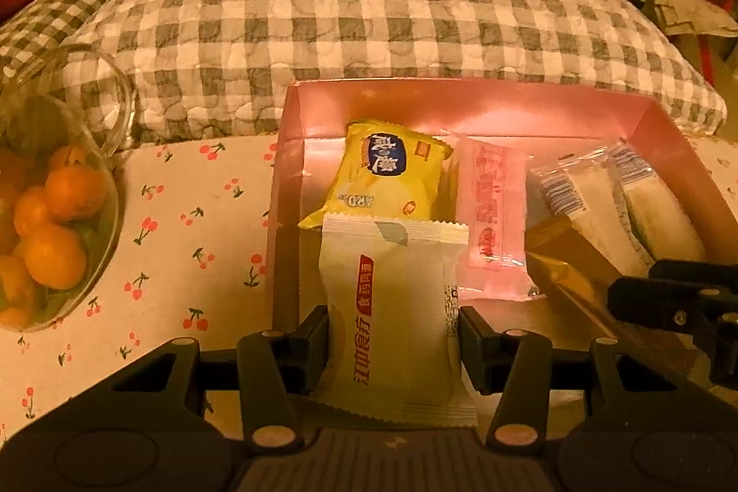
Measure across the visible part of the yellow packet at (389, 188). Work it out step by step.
Real size ≈ 5.1 cm
Edge pixels: (337, 172), (434, 203)
Size in pixels = √((434 − 337)² + (203 − 172)²) = 102 px
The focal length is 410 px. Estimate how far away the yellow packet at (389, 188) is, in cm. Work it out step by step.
Depth = focal length × real size ÷ size in pixels = 410 × 5.1 ÷ 102 = 20.5 cm
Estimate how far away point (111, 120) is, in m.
0.217
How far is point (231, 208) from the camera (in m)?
0.222
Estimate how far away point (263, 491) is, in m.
0.047
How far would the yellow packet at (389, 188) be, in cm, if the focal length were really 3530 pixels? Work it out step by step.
Depth = focal length × real size ÷ size in pixels = 3530 × 5.1 ÷ 102 = 176.5 cm
